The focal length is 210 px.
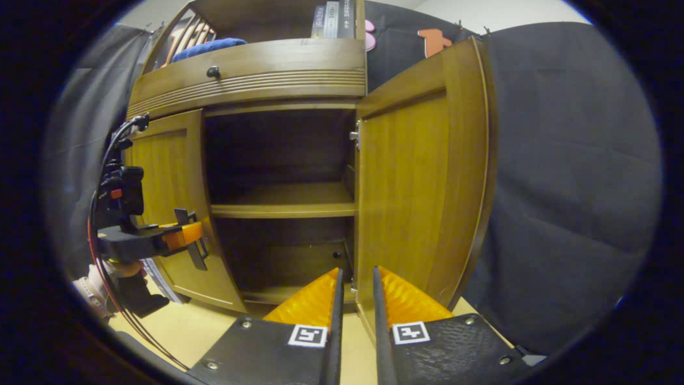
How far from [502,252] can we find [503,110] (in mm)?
698

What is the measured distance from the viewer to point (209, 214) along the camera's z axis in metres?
0.269

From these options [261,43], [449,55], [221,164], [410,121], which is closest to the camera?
[449,55]

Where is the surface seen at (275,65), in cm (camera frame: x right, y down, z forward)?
(-11.2, -23.1, 26.2)

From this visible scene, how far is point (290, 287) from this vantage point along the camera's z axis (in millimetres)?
471

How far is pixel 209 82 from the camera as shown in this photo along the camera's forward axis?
0.818 feet

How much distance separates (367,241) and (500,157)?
0.767m

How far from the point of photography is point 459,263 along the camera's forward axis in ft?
0.320

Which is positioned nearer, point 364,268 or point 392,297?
point 392,297

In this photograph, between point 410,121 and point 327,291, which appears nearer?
point 327,291

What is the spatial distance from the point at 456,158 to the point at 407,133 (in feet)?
0.222

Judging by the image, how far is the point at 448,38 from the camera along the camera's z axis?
60.0cm

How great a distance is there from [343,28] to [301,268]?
2.407 feet

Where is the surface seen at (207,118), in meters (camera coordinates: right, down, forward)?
(-0.247, -0.147, 0.296)

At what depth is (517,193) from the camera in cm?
59.5

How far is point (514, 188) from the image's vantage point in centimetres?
60.9

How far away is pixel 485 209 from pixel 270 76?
339 millimetres

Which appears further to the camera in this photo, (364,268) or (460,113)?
(364,268)

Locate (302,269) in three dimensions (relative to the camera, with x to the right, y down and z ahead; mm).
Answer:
(-119, 256, 563)

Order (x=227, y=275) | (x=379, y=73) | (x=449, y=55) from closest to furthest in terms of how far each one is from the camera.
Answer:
(x=449, y=55) → (x=227, y=275) → (x=379, y=73)

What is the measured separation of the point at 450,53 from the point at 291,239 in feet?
2.417

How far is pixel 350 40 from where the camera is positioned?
0.889ft

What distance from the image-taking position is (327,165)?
60.8cm
